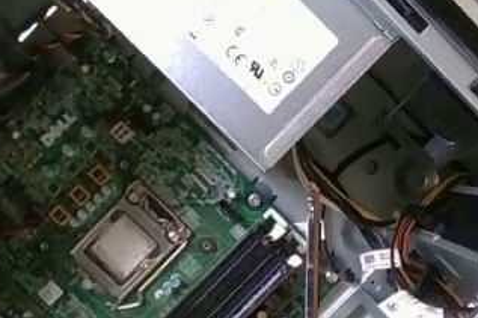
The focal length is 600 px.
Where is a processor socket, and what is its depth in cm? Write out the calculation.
Pixel: (139, 237)
Endpoints: (94, 279), (166, 207)
Apparent size = sqrt((166 - 94)^2 + (279 - 207)^2) = 102 px
True size ≈ 6.7 cm
Depth = focal length * true size / apparent size = 600 * 6.7 / 102 = 39.4 cm
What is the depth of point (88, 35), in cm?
36.6
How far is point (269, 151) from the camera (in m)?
0.249
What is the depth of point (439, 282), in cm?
39.8
